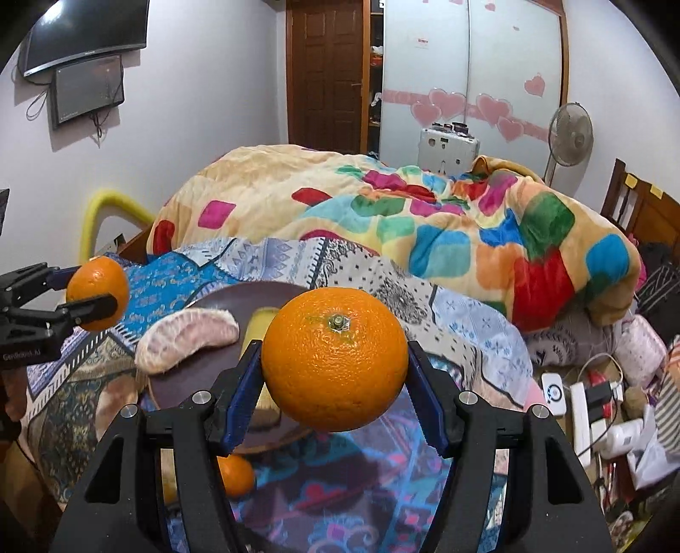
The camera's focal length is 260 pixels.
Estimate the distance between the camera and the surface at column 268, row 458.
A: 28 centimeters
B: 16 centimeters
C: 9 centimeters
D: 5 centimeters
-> B
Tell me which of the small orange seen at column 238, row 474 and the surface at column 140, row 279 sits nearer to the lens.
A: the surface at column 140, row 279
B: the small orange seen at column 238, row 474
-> B
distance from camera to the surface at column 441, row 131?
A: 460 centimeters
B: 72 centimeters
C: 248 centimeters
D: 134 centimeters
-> D
